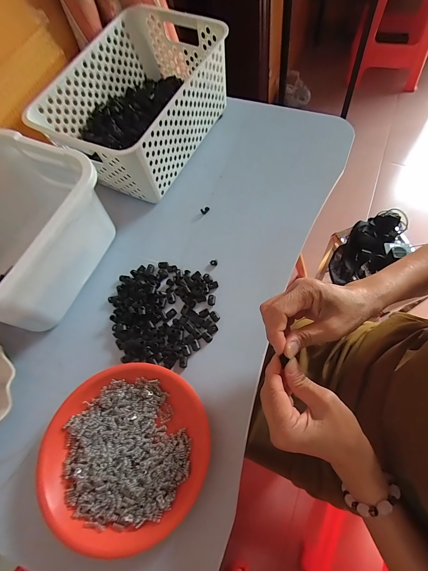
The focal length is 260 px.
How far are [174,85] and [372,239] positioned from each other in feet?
2.062

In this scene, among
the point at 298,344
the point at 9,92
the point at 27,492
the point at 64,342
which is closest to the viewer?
the point at 298,344

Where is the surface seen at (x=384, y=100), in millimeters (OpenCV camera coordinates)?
(886, -911, 1379)

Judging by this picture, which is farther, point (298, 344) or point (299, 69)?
point (299, 69)

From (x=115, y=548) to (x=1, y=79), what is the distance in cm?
61.4

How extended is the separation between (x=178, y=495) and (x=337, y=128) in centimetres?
63.4

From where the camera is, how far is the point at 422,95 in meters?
1.419

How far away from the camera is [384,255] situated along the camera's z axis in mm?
730

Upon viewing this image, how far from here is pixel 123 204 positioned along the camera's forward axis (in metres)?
0.507

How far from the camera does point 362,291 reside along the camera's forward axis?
0.272 meters

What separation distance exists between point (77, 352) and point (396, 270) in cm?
44.5

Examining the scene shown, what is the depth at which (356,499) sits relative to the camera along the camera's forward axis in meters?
0.215

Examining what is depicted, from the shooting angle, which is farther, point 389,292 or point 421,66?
point 421,66

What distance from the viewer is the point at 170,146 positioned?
46.6 cm

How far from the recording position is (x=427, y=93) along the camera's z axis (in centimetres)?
142.2

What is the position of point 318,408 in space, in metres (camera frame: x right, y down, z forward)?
(0.102, 0.122, 0.225)

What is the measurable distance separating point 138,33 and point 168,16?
65mm

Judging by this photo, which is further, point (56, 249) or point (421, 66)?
point (421, 66)

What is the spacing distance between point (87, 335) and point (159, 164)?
28.6 cm

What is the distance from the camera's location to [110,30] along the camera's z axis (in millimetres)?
529

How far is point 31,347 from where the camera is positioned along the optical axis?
15.68 inches

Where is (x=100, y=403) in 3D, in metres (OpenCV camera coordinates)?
(-0.140, 0.157, 0.334)

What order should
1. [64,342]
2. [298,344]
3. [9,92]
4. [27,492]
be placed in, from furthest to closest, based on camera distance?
[9,92], [64,342], [27,492], [298,344]
